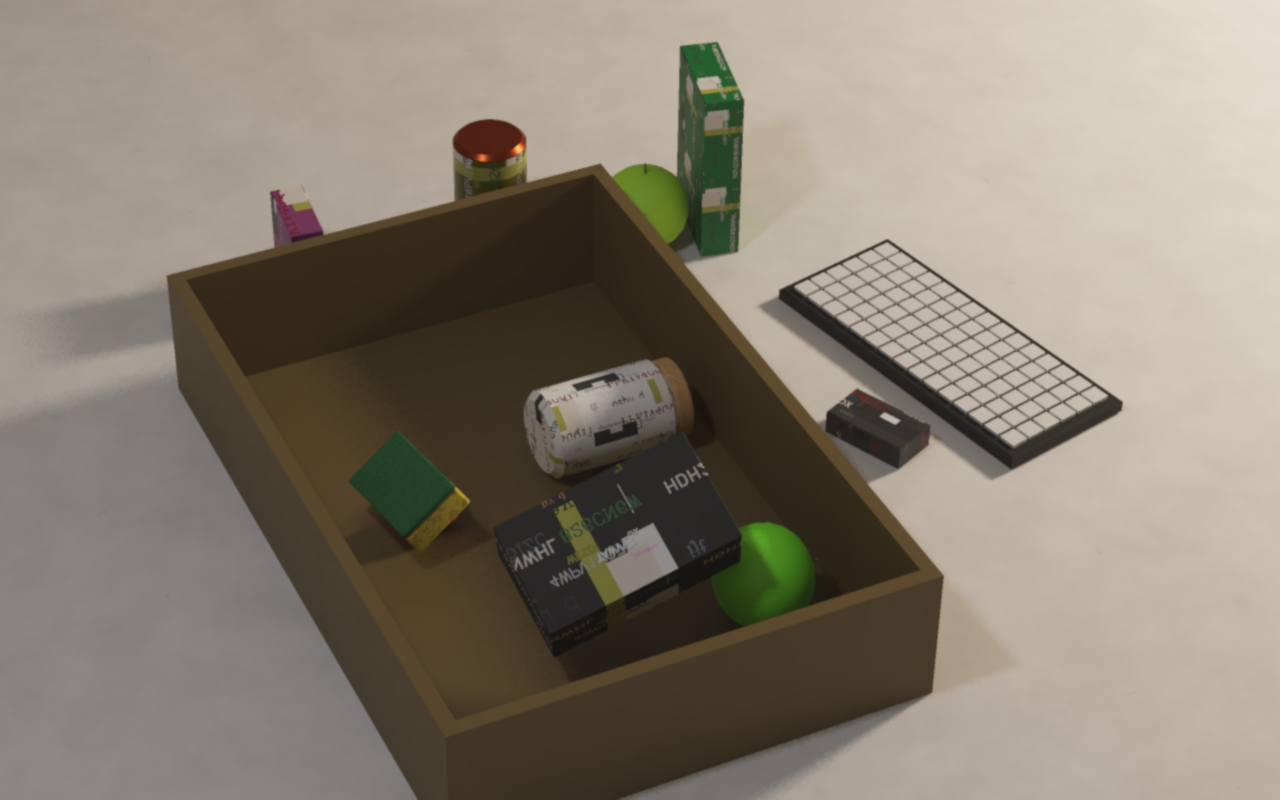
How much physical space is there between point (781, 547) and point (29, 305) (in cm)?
77.4

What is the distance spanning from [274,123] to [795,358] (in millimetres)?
610

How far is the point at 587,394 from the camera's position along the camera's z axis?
247.8 centimetres

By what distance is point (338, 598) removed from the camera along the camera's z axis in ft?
7.484

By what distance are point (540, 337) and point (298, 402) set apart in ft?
0.738

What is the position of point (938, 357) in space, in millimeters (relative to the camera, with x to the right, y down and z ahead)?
(258, -37, 2621)

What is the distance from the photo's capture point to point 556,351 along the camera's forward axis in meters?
2.644

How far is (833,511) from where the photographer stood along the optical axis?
236.8 cm

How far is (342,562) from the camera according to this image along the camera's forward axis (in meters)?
2.248

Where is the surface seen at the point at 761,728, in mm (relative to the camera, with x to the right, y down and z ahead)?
(90, 244, 2253)

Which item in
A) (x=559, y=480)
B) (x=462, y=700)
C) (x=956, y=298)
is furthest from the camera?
(x=956, y=298)

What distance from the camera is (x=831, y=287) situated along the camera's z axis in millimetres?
2700

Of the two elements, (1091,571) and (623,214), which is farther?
(623,214)

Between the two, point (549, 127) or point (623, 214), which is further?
point (549, 127)

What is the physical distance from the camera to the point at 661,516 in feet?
7.428

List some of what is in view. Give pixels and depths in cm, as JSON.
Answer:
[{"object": "keyboard", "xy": [951, 353], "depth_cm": 262.6}, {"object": "box", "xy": [618, 544], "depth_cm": 225.7}]

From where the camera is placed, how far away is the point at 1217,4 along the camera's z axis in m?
3.123

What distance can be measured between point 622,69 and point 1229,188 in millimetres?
607
